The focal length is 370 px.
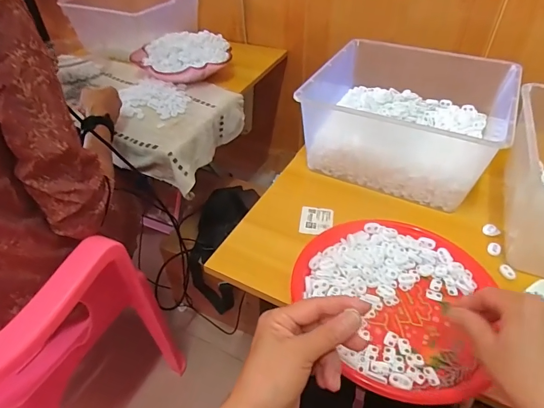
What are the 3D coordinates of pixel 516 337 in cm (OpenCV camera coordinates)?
(18.4, 10.1, 29.2)

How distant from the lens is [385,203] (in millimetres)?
662

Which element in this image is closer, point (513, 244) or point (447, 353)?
point (447, 353)

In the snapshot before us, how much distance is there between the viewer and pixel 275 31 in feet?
3.335

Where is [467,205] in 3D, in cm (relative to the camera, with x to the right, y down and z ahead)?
(31.3, 0.3, 61.6)

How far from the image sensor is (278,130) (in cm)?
123.4

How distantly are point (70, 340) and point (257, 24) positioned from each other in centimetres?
88.3

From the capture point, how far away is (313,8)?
0.951m

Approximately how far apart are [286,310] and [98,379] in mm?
773

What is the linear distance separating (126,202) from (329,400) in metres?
0.509

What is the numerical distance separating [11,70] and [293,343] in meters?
0.396

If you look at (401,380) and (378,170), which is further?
(378,170)

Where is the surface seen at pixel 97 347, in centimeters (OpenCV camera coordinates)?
(-43.1, 35.2, 90.5)

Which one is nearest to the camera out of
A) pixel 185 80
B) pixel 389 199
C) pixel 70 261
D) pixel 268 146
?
pixel 70 261

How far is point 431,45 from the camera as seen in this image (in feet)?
2.893

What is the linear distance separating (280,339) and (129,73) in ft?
2.827

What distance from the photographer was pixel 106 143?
2.014 feet

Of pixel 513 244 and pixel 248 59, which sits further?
pixel 248 59

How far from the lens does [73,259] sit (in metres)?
0.508

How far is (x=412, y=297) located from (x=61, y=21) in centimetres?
136.1

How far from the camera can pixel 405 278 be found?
0.486 meters

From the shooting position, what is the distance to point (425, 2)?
839 millimetres

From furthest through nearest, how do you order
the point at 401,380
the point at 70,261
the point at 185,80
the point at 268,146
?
the point at 268,146
the point at 185,80
the point at 70,261
the point at 401,380
